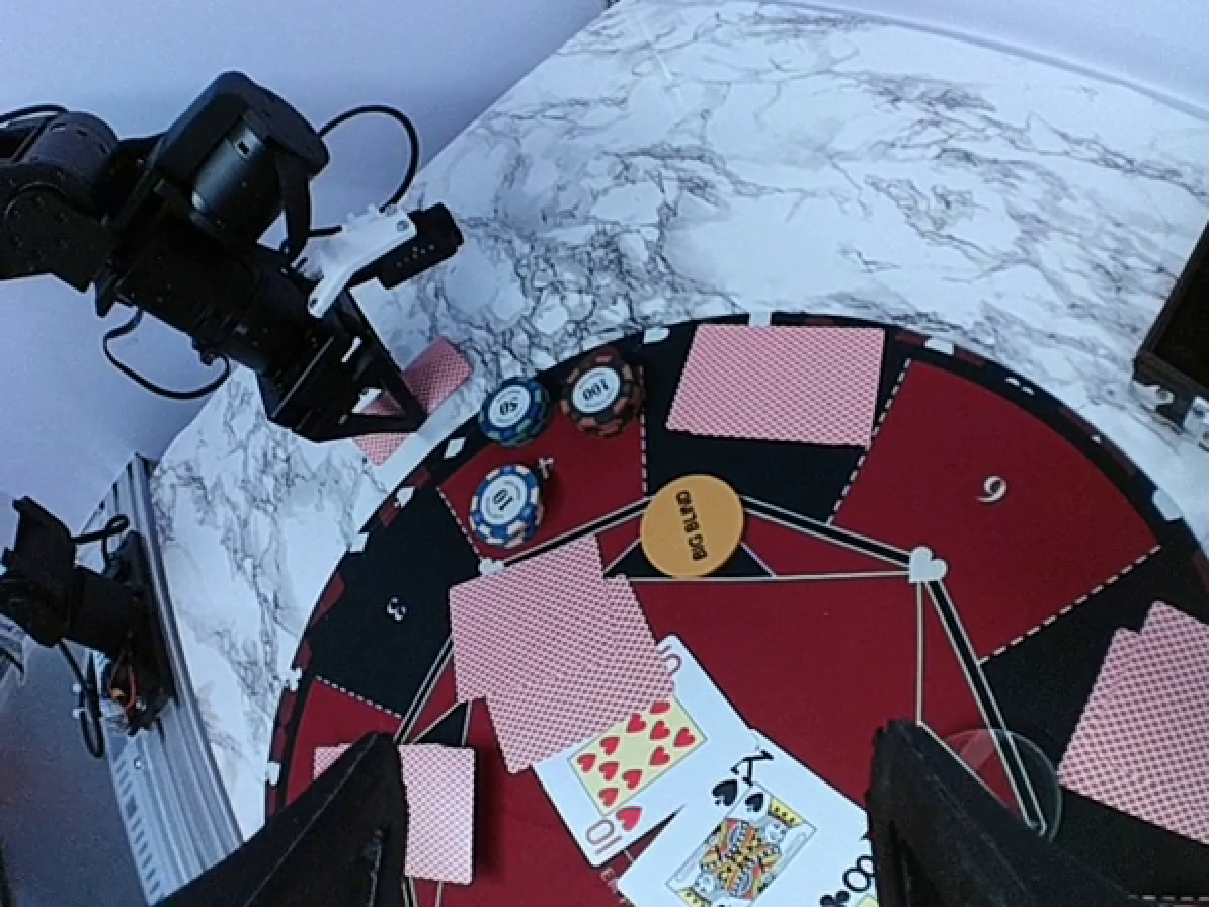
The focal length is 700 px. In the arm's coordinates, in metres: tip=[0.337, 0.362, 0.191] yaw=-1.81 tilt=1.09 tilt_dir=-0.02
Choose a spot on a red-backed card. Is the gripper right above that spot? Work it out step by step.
Red-backed card: at (758, 381)
Going straight down, the gripper lands at: (824, 795)
Error right in the image ~ -0.007 m
Error up in the image ~ 0.192 m
Image right, in the arm's axes = (cos(yaw), sin(yaw)) = (cos(-1.81), sin(-1.81)) = (-0.237, -0.972)
Image up, in the arm's axes = (-sin(yaw), cos(yaw)) = (0.972, -0.237)
Move = error right * image right + error up * image up = -0.007 * (-0.237, -0.972) + 0.192 * (0.972, -0.237) = (0.188, -0.039) m
Goal = tip + move = (0.337, 0.362) + (0.188, -0.039) = (0.525, 0.323) m
Distance to move = sqrt(0.188**2 + (-0.039)**2) = 0.192 m
Lined up (within 0.02 m)? 0.192 >= 0.02, so no
